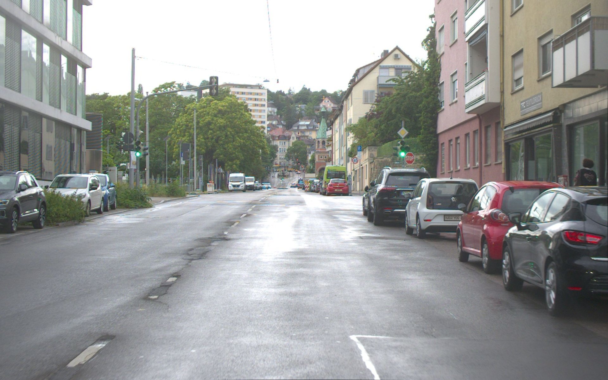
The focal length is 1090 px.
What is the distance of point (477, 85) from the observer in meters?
47.4

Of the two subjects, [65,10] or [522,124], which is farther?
[65,10]

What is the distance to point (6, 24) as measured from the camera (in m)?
43.5

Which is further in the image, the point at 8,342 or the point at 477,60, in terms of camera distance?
the point at 477,60

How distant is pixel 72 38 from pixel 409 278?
41.2m

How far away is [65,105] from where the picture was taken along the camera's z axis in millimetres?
54495

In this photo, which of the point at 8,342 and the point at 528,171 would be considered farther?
the point at 528,171

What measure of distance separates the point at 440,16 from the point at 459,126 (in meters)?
8.33

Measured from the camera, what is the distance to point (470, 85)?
48.7 m

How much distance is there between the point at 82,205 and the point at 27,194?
16.4ft

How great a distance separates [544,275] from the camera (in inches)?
509

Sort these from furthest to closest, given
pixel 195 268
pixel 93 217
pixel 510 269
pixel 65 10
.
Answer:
pixel 65 10 > pixel 93 217 > pixel 195 268 > pixel 510 269

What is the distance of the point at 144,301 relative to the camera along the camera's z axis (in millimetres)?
13097

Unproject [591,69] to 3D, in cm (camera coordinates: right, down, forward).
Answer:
(627, -251, 2350)

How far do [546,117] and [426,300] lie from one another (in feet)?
68.8

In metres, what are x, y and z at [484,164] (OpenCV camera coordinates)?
(7.69, -0.90, 45.73)

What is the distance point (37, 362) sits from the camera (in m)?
8.72

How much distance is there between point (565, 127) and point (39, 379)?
24.6 m

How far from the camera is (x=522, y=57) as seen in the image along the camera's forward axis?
3717cm

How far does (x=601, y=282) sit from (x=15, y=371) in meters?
6.29

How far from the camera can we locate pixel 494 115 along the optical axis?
4286cm

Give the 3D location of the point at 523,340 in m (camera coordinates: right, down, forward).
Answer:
(2.12, 1.47, 10.37)

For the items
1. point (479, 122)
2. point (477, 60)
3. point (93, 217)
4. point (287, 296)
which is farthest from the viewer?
point (479, 122)
